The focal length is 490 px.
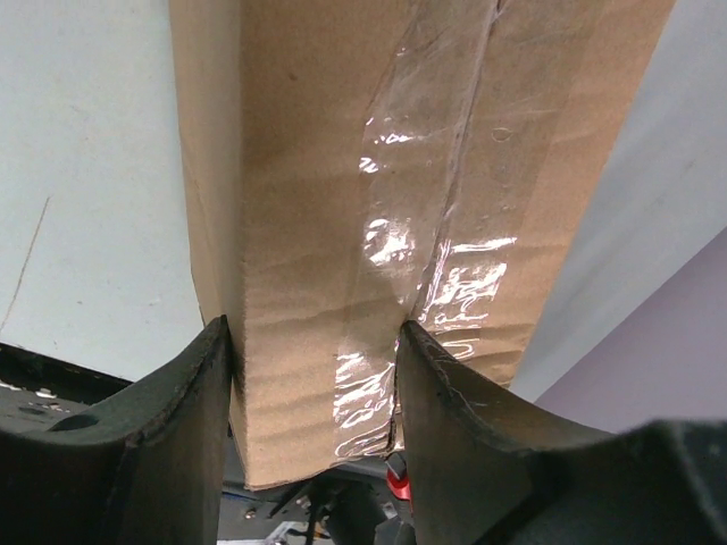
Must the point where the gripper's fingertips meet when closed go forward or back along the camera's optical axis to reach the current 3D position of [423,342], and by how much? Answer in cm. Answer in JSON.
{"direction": "back", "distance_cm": 2.8}

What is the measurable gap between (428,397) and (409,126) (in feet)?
0.176

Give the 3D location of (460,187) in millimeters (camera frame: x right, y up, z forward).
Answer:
(22, 19, 113)

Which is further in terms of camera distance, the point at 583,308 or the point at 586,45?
the point at 583,308

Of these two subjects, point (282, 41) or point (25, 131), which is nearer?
point (282, 41)

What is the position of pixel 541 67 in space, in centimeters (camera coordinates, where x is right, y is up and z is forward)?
(3.6, 4.2, 10.2)

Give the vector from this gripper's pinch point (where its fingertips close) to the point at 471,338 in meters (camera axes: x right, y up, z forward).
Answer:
(0.047, -0.002, 0.005)

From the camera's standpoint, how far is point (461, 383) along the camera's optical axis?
96 millimetres

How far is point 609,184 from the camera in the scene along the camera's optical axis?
442 millimetres

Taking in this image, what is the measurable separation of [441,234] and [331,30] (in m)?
0.055

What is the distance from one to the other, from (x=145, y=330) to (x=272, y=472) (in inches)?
5.24

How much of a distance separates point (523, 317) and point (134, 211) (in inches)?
6.51

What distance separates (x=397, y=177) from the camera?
104 mm

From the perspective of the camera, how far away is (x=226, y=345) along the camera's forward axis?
0.403 ft

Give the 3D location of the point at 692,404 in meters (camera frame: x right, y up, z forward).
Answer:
(0.442, -0.179, 0.685)

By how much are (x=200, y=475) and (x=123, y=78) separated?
0.152 m

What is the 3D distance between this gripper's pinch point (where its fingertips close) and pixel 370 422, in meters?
0.038

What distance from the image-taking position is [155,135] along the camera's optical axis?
7.65 inches

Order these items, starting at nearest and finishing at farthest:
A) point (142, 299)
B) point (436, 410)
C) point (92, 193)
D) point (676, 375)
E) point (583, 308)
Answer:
point (436, 410), point (92, 193), point (142, 299), point (583, 308), point (676, 375)

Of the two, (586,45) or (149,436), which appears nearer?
(149,436)

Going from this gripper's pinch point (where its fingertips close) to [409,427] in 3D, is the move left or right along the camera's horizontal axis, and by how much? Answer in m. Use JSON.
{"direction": "right", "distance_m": 0.024}

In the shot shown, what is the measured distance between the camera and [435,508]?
9.1cm

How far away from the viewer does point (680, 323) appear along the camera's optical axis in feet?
2.396

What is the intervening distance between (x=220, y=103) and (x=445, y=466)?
78 millimetres

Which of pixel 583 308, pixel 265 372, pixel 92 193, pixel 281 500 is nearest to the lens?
pixel 265 372

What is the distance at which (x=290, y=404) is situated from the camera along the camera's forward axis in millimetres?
138

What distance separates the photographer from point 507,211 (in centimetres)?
12.4
